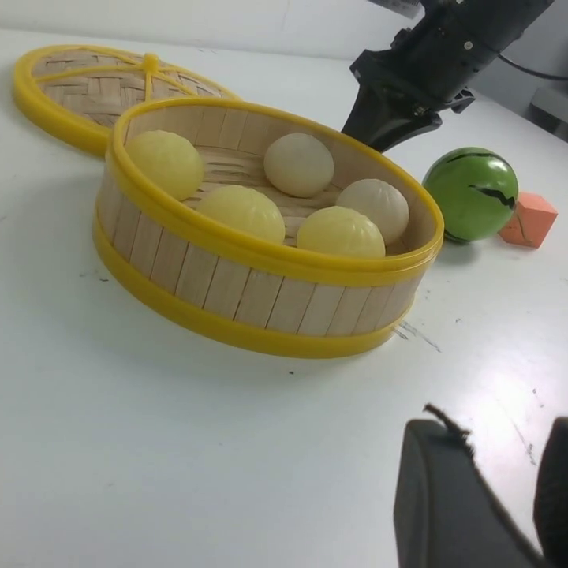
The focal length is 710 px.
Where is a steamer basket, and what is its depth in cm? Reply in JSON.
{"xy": [267, 259], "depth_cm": 37.2}
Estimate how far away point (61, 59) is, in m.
0.628
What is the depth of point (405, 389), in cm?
41.2
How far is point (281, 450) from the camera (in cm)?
34.4
